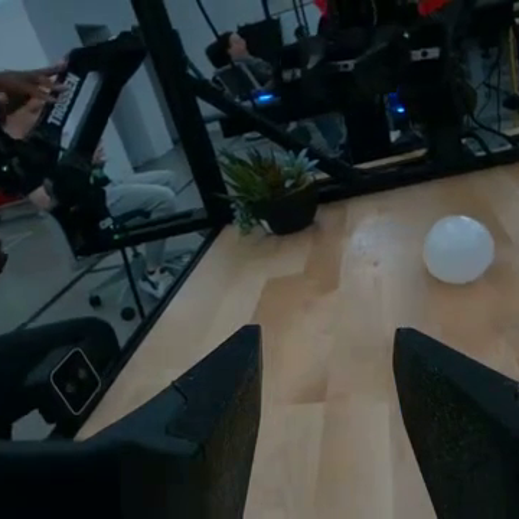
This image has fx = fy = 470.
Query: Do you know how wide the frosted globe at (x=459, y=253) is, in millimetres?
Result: Approximately 57mm
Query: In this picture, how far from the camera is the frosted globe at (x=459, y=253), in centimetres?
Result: Approximately 39.7cm
